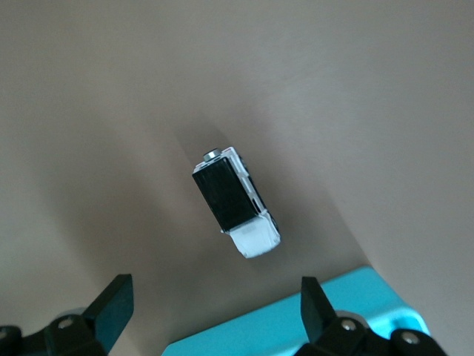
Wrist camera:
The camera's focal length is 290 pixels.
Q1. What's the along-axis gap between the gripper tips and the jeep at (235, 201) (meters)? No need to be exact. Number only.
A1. 0.13

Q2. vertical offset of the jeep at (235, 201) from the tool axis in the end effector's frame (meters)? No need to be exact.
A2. up 0.02

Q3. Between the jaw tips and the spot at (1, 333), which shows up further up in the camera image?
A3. The jaw tips

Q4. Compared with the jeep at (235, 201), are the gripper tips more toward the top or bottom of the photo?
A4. Bottom

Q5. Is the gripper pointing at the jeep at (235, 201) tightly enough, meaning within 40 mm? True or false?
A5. True

